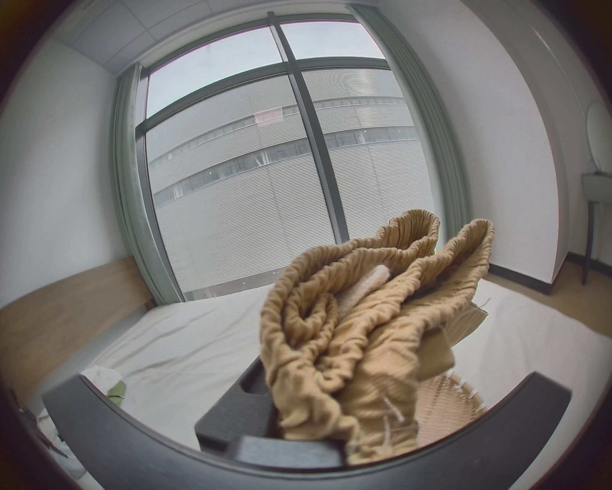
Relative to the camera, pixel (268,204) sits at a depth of 113.0 centimeters.
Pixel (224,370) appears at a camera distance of 40.2 centimeters.
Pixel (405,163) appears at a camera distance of 102.9 centimeters.
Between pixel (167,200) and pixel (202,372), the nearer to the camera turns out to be pixel (202,372).
